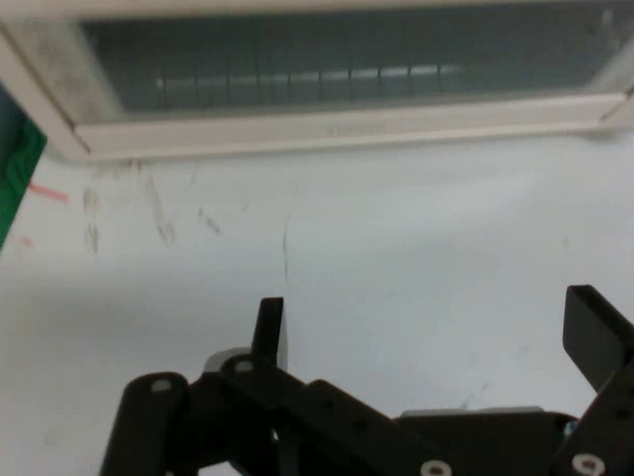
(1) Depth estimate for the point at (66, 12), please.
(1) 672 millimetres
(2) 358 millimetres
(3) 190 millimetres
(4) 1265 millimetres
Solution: (2)
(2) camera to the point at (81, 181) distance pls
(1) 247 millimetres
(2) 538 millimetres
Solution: (2)
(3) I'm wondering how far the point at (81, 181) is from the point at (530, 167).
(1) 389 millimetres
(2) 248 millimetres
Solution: (1)
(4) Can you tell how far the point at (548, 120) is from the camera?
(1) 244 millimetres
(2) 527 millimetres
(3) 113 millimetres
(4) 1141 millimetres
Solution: (2)
